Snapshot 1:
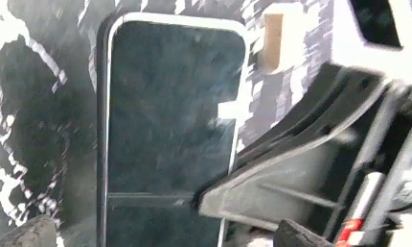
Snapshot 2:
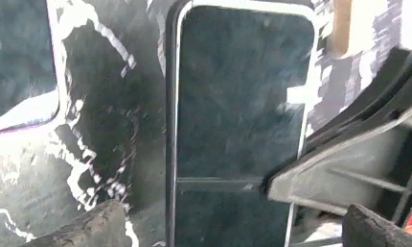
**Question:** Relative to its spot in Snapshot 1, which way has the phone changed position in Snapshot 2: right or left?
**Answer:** right

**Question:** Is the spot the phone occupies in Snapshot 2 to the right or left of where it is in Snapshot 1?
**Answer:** right

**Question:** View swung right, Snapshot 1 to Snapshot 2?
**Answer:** no

